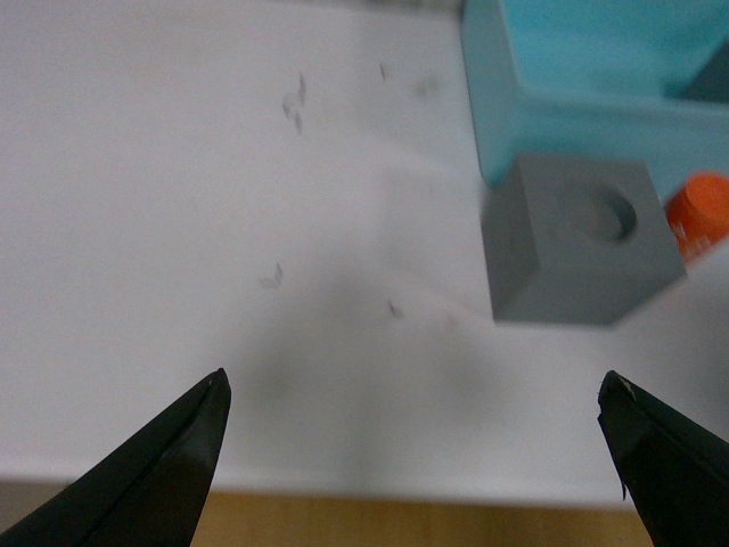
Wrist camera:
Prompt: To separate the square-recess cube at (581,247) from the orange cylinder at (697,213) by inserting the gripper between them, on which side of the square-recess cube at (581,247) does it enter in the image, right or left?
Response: Right

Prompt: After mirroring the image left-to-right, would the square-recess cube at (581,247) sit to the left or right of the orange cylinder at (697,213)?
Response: Right

